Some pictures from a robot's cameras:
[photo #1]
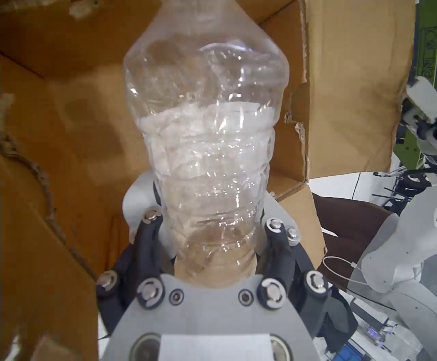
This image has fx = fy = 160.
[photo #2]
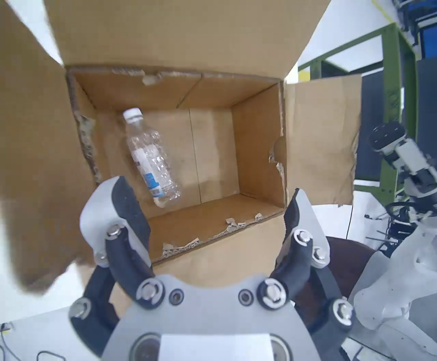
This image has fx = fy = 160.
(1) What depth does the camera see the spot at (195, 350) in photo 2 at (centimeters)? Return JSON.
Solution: {"estimate_cm": 4}
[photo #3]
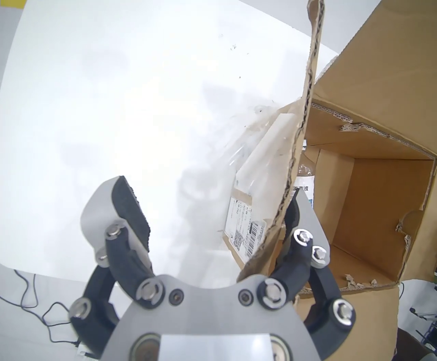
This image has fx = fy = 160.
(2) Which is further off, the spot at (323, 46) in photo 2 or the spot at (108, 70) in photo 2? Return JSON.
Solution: {"estimate": "spot at (323, 46) in photo 2"}
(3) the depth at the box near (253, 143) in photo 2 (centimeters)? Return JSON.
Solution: {"estimate_cm": 36}
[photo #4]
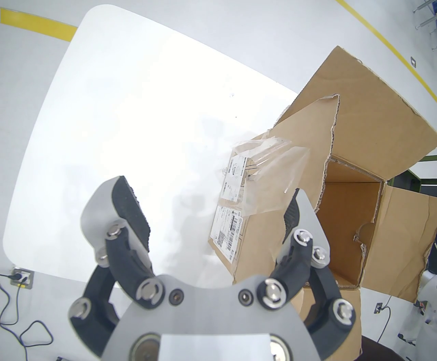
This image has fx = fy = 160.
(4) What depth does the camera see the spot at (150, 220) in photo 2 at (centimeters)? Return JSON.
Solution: {"estimate_cm": 34}
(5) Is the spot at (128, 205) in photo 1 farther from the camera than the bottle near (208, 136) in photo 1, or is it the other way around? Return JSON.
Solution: {"estimate": "spot at (128, 205) in photo 1"}
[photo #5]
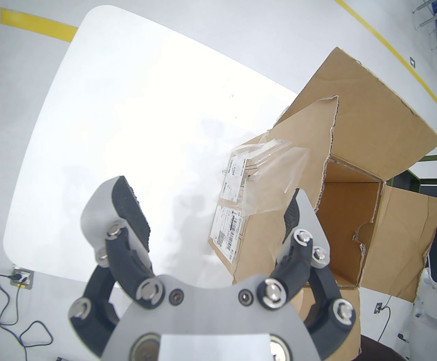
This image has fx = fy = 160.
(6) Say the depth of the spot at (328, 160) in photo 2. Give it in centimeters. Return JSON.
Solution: {"estimate_cm": 31}
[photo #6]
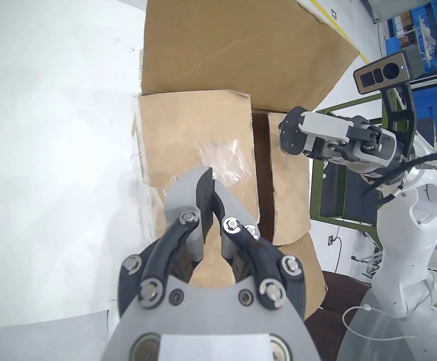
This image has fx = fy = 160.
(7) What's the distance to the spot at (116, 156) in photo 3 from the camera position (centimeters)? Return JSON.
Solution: {"estimate_cm": 28}
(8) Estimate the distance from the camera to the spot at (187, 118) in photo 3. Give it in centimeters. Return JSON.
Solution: {"estimate_cm": 30}
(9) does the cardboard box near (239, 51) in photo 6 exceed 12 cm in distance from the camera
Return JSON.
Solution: {"estimate": true}
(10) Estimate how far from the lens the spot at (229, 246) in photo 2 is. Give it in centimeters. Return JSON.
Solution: {"estimate_cm": 25}
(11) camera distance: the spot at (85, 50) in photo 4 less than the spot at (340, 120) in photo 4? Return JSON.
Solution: {"estimate": false}
